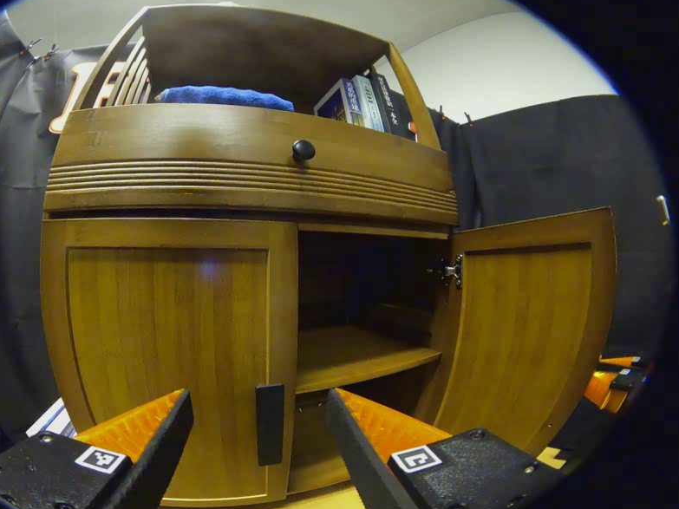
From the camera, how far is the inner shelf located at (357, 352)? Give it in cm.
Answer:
Its depth is about 43.3 centimetres.
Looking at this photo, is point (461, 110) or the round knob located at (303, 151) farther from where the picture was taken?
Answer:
That would be point (461, 110).
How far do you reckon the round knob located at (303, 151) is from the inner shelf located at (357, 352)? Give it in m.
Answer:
About 0.350 metres.
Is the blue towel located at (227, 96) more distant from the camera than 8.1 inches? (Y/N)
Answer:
Y
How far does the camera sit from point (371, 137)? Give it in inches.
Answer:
Maybe 14.2 inches.
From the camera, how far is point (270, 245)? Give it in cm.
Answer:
Estimated at 27.9 centimetres.
